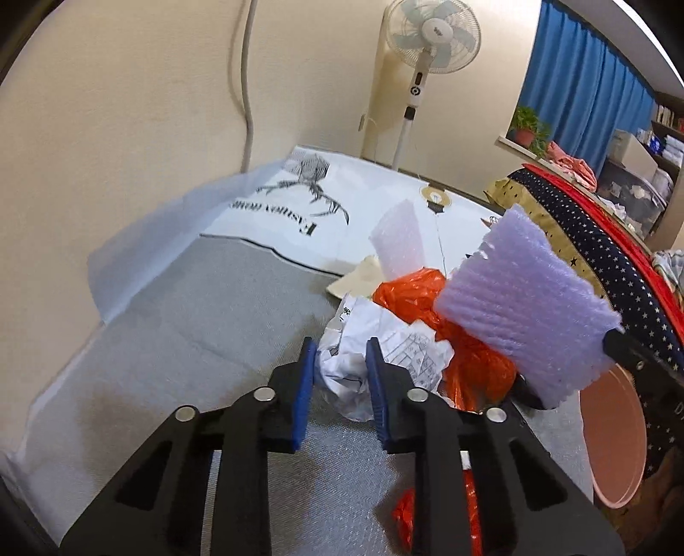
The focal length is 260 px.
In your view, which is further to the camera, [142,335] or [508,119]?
[508,119]

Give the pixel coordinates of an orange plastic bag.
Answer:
(428, 299)

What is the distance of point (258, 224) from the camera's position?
291mm

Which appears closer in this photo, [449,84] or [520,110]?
[449,84]

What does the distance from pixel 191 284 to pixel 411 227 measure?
0.653 feet

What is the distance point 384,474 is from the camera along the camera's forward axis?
0.130 m

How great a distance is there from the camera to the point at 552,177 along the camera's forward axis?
703 millimetres

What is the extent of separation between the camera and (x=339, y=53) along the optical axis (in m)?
0.468

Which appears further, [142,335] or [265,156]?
[265,156]

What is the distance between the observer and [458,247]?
1.138 feet

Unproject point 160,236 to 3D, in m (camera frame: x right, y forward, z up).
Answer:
(-0.176, 0.208, 0.042)

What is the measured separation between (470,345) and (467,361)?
1.3 centimetres

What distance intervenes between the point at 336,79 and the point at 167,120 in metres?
0.548

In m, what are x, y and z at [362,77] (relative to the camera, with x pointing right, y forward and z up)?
(0.076, 0.777, 0.761)

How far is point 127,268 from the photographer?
0.568ft

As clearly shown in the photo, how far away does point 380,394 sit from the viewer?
0.267 feet

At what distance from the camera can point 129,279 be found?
179 millimetres

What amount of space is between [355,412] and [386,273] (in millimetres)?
110

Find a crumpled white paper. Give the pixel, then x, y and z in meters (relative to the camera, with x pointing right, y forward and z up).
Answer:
(412, 350), at (0.040, 0.143, -0.041)
